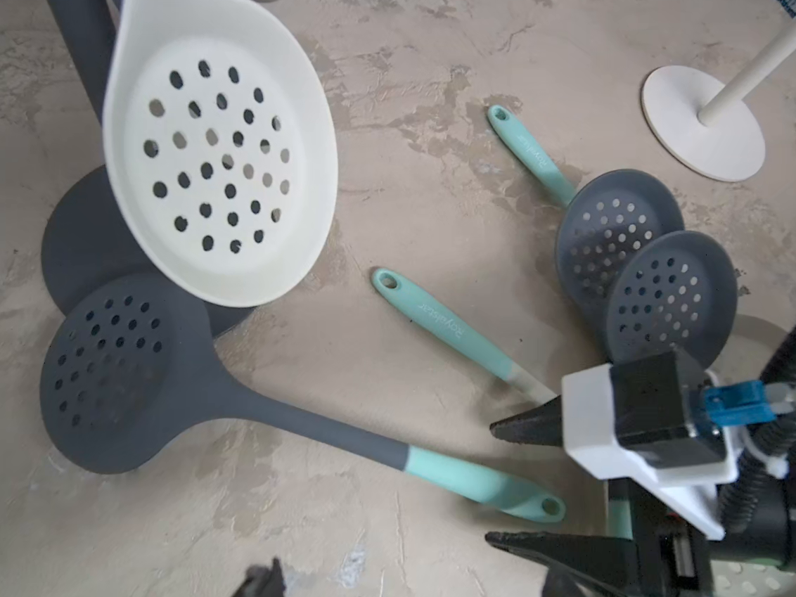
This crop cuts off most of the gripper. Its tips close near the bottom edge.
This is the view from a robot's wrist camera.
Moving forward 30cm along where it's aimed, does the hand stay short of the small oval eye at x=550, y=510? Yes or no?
No
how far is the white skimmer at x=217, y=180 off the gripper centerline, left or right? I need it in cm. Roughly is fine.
It comes to 7cm to the left.
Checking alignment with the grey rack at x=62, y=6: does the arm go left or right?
Left, judging by the image.
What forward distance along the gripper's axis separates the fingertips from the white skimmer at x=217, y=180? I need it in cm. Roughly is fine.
Close to 12cm.
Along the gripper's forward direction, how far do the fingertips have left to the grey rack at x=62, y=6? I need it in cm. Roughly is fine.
Something like 13cm.
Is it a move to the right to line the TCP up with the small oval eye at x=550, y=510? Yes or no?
Yes
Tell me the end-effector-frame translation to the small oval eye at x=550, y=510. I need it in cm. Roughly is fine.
You'd move 9cm to the right, 14cm down and 15cm forward.
